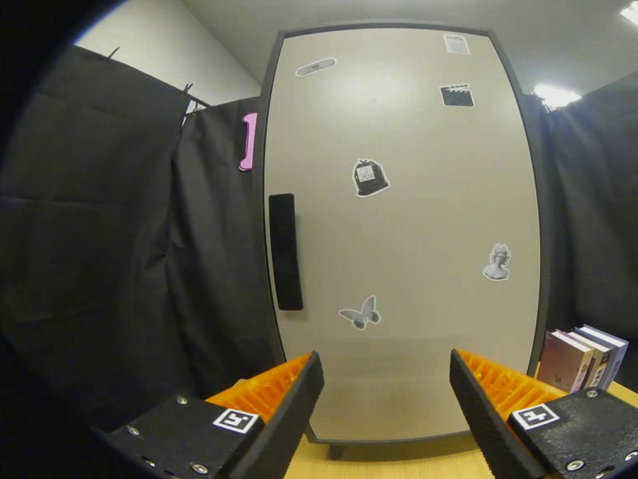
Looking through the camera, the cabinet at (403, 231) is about 299 millimetres away.
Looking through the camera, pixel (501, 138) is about 261 millimetres away.
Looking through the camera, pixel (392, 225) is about 302 millimetres away.
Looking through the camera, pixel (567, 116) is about 670 millimetres away.
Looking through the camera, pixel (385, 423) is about 318 millimetres away.
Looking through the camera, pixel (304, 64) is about 332 millimetres away.
